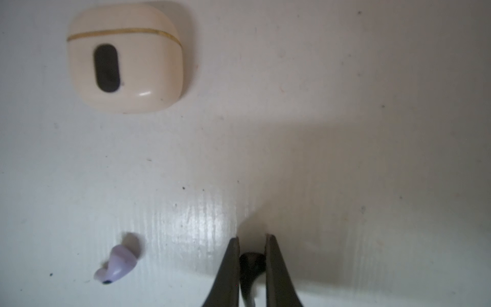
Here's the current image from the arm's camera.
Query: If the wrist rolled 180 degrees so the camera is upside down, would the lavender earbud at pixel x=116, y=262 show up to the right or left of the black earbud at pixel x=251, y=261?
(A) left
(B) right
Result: (B)
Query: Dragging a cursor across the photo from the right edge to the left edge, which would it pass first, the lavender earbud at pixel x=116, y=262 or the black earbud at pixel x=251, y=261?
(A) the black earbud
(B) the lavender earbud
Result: (A)
